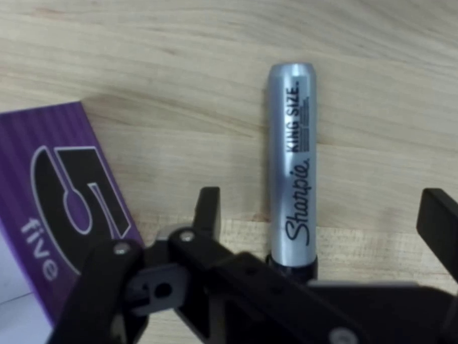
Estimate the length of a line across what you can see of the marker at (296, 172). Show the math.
Real span ≈ 2.2 cm
Edge pixels: (268, 172), (316, 172)
Apparent span = 316 - 268 = 48 px
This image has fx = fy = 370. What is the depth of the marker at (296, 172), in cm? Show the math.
Distance = focal length × real span / apparent span = 370 × 2.2 / 48 = 17.0 cm
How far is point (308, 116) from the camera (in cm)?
15.8
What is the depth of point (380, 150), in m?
0.181
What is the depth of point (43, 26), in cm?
16.0
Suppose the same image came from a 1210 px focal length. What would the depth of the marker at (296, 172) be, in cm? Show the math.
Distance = focal length × real span / apparent span = 1210 × 2.2 / 48 = 55.5 cm
